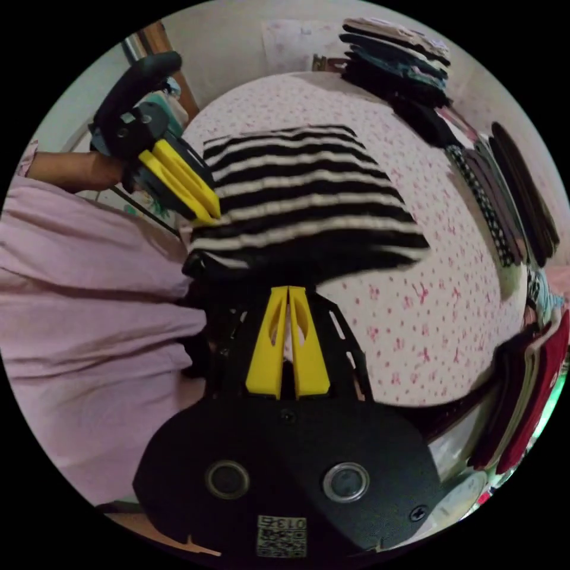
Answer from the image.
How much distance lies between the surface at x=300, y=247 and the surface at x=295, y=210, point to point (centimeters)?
5.0
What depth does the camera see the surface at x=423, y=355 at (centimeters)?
15.9
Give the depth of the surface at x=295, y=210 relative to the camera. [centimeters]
18.5
